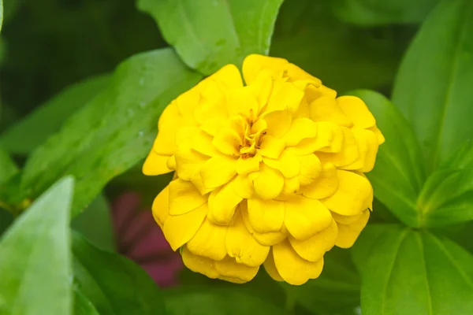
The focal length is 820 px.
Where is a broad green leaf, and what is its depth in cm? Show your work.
Location: (110, 127)
Endpoints: (33, 196), (180, 61)
Apparent size = sqrt((180 - 33)^2 + (196 - 61)^2) = 200 px
Real size: about 6.0 cm
Distance = focal length * real size / apparent size = 820 * 6.0 / 200 = 24.6 cm
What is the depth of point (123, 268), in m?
0.233
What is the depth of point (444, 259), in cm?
21.8
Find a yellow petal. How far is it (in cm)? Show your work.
Location: (244, 245)
Endpoints: (231, 225), (258, 265)
Apparent size = sqrt((258 - 231)^2 + (265 - 225)^2) = 48 px
Real size: about 1.2 cm
Distance = focal length * real size / apparent size = 820 * 1.2 / 48 = 20.5 cm
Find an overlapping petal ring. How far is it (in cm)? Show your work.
Location: (263, 172)
Endpoints: (164, 231), (367, 109)
Apparent size = sqrt((367 - 164)^2 + (231 - 109)^2) = 237 px
Real size: about 5.8 cm
Distance = focal length * real size / apparent size = 820 * 5.8 / 237 = 20.1 cm
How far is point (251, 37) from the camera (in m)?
0.238
